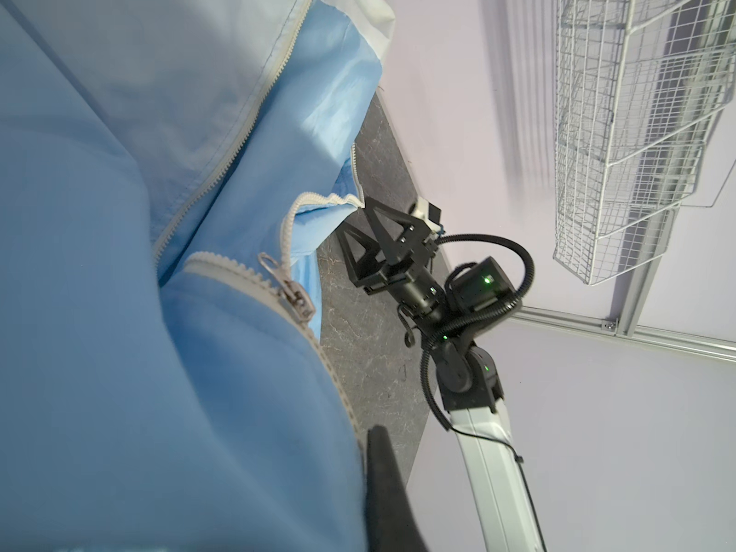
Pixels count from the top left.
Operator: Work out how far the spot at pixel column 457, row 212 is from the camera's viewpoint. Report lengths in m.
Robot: 0.717 m.
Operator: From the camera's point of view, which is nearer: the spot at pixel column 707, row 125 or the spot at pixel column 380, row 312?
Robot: The spot at pixel column 707, row 125.
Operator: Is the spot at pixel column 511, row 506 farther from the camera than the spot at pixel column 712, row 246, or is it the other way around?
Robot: The spot at pixel column 712, row 246.
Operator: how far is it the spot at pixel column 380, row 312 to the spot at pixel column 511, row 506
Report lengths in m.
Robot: 0.330 m.
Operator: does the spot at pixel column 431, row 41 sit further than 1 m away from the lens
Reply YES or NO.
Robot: NO.
